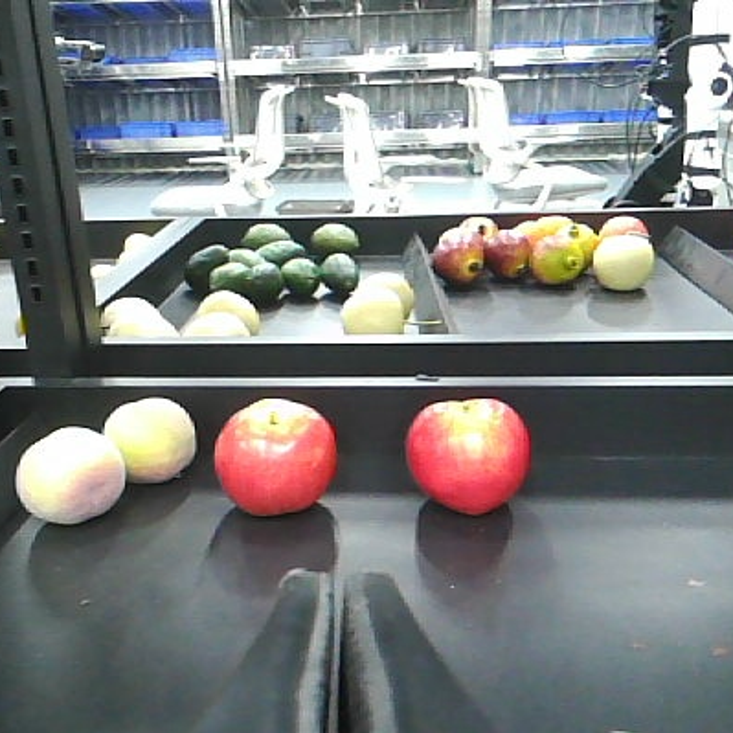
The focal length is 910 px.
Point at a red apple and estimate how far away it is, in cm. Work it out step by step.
Location: (276, 445)
Edges: (215, 457), (337, 457)
Apparent size = 337 - 215 = 122 px
Actual size ~ 9.7 cm
Depth = focal length * actual size / apparent size = 910 * 9.7 / 122 = 72.4 cm
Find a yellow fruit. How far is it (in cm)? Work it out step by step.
Location: (153, 432)
Edges: (134, 400), (174, 477)
Apparent size = sqrt((174 - 134)**2 + (477 - 400)**2) = 87 px
Actual size ~ 7.5 cm
Depth = focal length * actual size / apparent size = 910 * 7.5 / 87 = 78.4 cm
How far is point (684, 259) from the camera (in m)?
1.427
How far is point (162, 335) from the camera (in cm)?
100.0
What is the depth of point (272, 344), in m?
0.927
